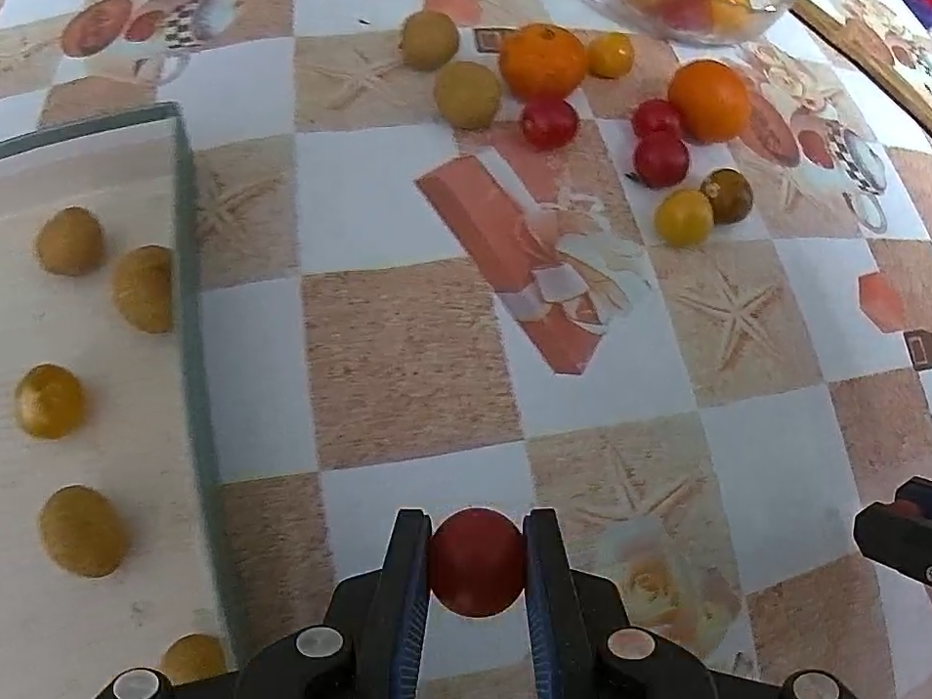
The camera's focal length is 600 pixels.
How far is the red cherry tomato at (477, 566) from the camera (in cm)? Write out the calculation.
Real span ≈ 2.2 cm
Edges: (477, 507), (477, 618)
Span in the image = 618 - 507 = 111 px
Depth = focal length * real span / span in the image = 600 * 2.2 / 111 = 11.9 cm
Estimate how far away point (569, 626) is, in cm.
8.2
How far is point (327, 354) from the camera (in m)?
0.19
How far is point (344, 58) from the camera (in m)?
0.23
